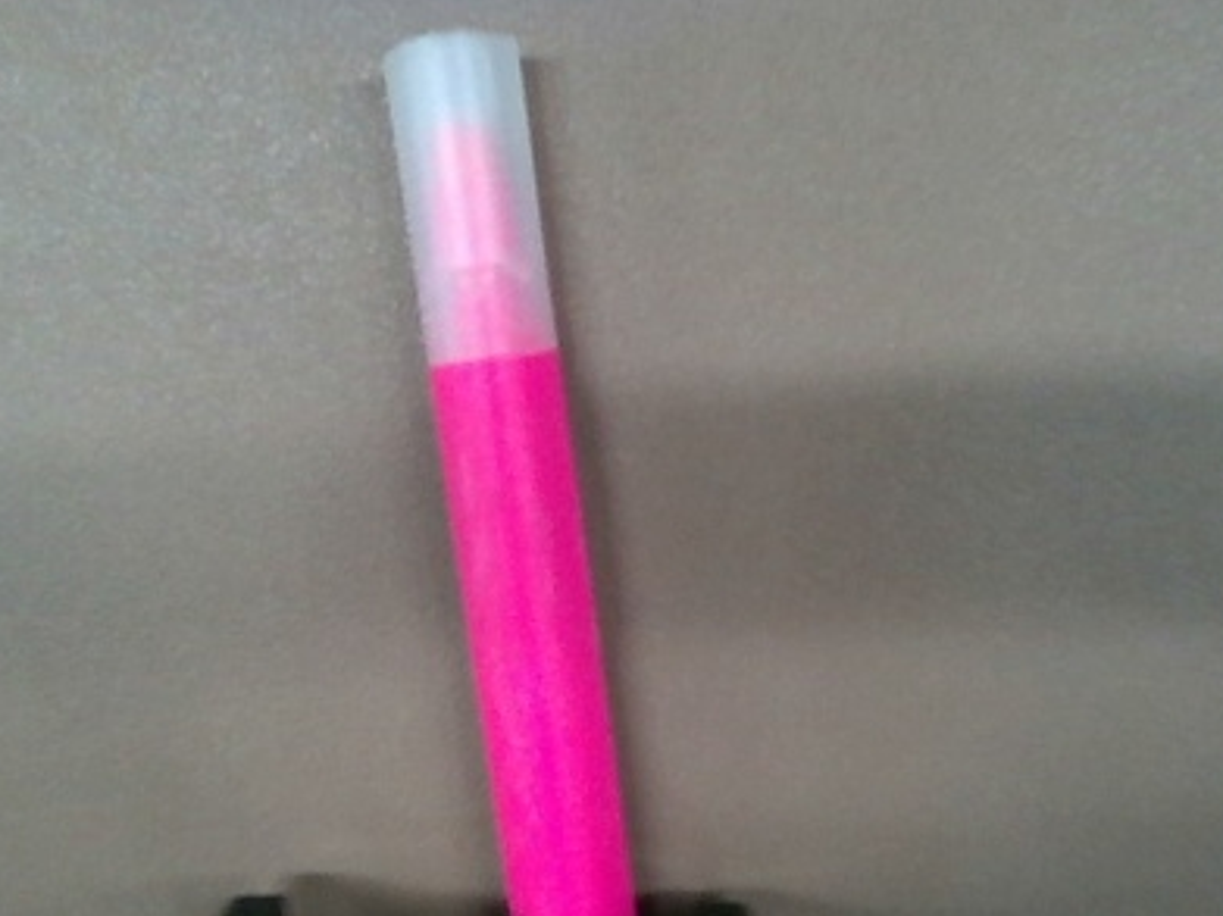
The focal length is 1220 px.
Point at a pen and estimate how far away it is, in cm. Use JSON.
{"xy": [455, 82], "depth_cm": 12.8}
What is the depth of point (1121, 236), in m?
0.14
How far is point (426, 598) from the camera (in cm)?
15.0
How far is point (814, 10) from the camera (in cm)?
13.6
